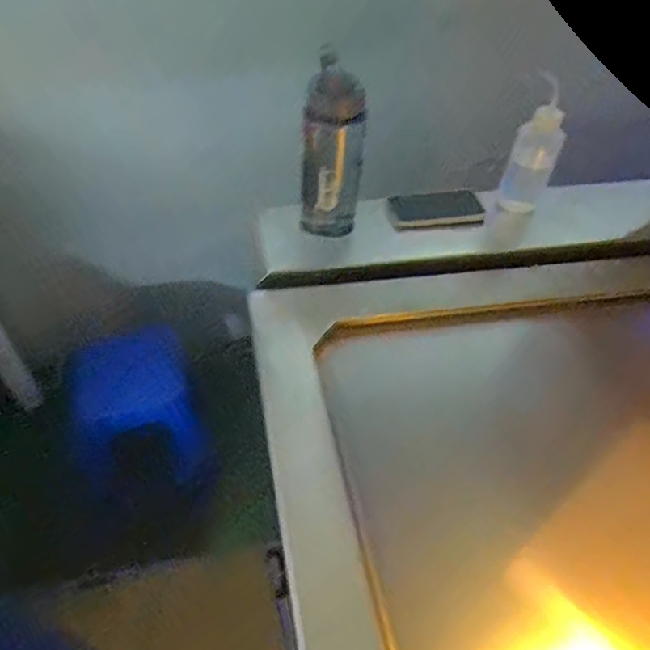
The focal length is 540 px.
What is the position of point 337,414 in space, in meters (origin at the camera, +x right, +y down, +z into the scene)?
(0.025, 0.177, 1.071)

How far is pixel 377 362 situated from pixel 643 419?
0.484m

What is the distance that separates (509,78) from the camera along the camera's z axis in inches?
31.80

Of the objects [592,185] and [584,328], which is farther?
[592,185]

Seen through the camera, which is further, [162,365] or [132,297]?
[132,297]

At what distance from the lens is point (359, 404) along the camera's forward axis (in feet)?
3.516

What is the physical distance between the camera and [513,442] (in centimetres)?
104.6

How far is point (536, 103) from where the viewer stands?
0.838 metres

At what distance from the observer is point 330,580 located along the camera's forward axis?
0.552m

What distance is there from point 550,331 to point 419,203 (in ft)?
1.145

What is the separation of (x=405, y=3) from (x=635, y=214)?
2.325ft

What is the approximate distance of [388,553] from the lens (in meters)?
1.068

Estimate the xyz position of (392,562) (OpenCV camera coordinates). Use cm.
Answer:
(13.3, 46.6, 106.1)

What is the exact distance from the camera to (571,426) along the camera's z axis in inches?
39.82

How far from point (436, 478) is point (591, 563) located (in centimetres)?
30.5

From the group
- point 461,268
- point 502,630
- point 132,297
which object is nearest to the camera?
point 461,268

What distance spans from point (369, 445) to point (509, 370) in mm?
312

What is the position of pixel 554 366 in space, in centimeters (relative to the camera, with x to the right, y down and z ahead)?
(42.8, 7.8, 100.8)

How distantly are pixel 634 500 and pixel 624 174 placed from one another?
0.618 metres

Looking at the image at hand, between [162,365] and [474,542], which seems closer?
[474,542]

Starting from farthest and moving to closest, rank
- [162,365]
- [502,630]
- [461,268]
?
1. [162,365]
2. [502,630]
3. [461,268]

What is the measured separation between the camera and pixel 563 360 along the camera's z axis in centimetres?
100.0

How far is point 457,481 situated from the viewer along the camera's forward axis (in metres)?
1.081
